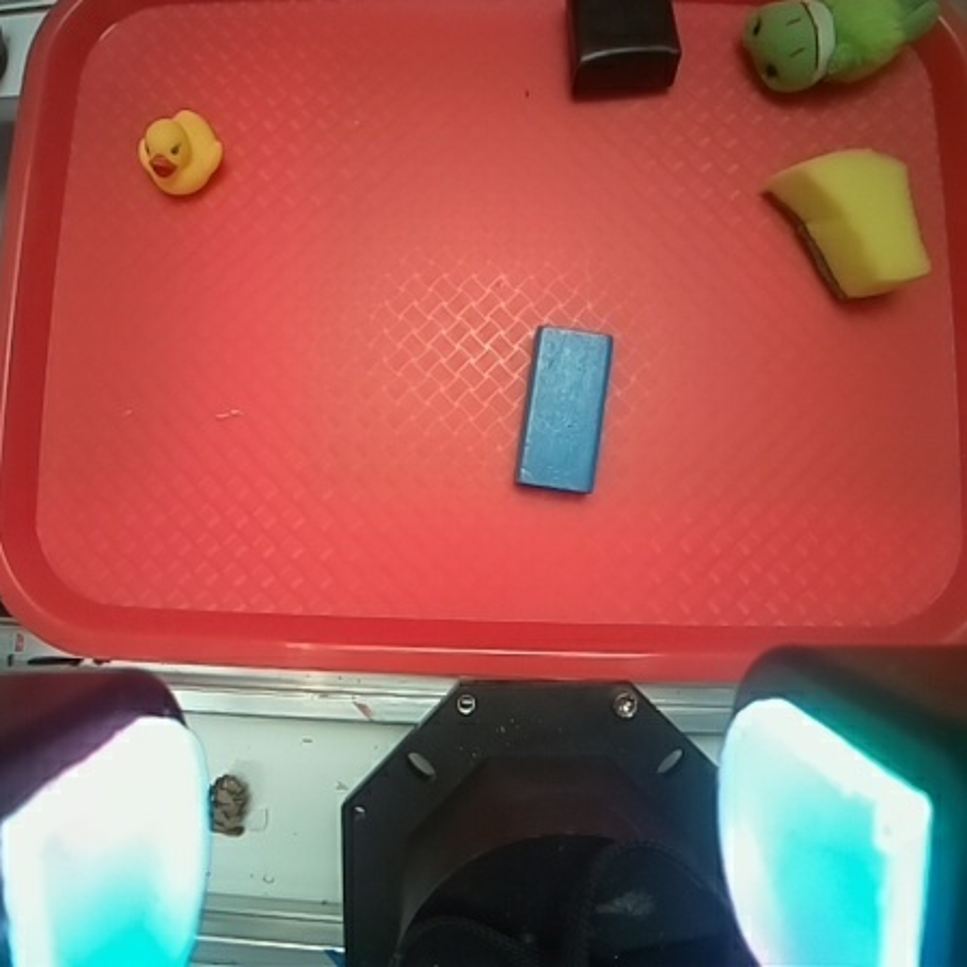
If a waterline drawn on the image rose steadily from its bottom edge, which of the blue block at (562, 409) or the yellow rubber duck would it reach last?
The yellow rubber duck.
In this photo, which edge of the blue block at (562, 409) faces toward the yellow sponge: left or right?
Right.
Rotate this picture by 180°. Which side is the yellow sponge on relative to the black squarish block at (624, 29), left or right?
Left.
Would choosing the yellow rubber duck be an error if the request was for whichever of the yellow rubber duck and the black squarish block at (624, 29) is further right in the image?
Yes.
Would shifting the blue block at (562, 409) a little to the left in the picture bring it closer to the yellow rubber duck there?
Yes.
